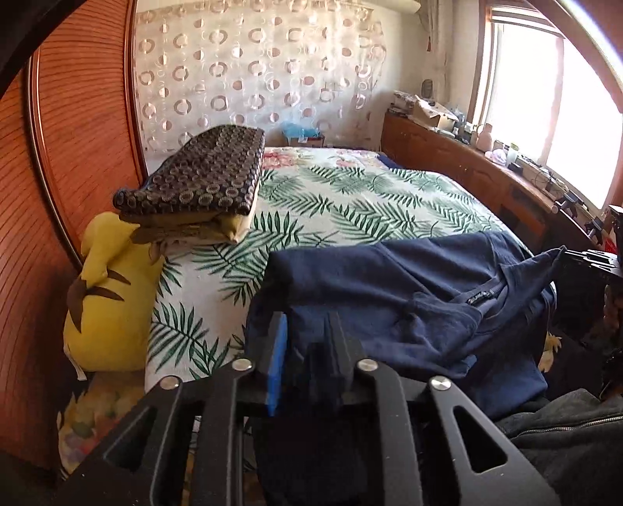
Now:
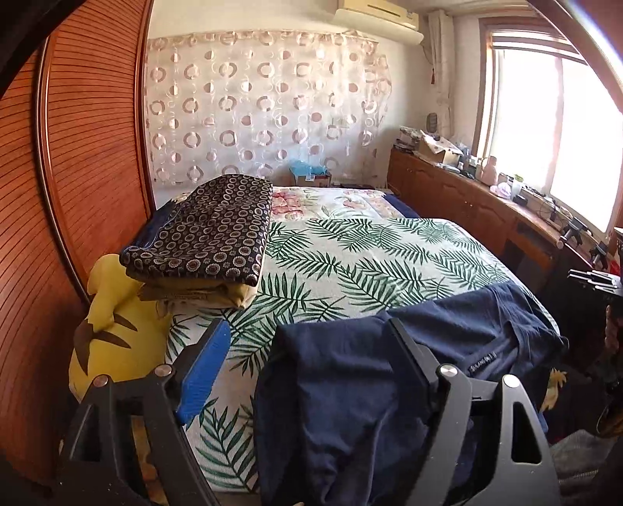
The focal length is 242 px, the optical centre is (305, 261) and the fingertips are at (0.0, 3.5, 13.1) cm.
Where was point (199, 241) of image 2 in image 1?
[192, 180]
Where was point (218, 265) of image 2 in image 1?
[211, 195]
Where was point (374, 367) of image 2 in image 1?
[368, 292]
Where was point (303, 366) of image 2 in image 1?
[295, 289]
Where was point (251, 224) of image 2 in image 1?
[244, 163]
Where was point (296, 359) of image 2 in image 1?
[288, 284]
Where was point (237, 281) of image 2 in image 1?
[229, 211]
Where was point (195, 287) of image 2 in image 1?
[187, 222]
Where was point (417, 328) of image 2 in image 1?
[411, 260]
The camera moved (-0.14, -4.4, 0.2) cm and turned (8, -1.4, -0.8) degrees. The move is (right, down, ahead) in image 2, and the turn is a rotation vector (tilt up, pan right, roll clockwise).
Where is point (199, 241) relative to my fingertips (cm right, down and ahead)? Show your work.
Match in image 1: (192, 180)
Lens distortion: too large to triangulate
Depth: about 30.7 cm
Right of the camera: about -14.4 cm
Down from the camera: about -2.7 cm
From the fingertips = (right, down, depth) - fingertips = (-14.4, -2.7, 30.7) - (0.0, 3.5, 13.1) = (-14.4, -6.2, 17.6) cm
Is that point where the fingertips would close? no
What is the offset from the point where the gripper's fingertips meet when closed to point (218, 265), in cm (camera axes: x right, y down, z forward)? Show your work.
Match in image 1: (211, 195)
Lens distortion: too large to triangulate
Depth: about 25.9 cm
Right of the camera: about -9.8 cm
Down from the camera: about 0.4 cm
From the fingertips = (right, down, depth) - fingertips = (-9.8, 0.4, 25.9) - (0.0, 3.5, 13.1) = (-9.8, -3.1, 12.8) cm
Is that point where the fingertips would close? no
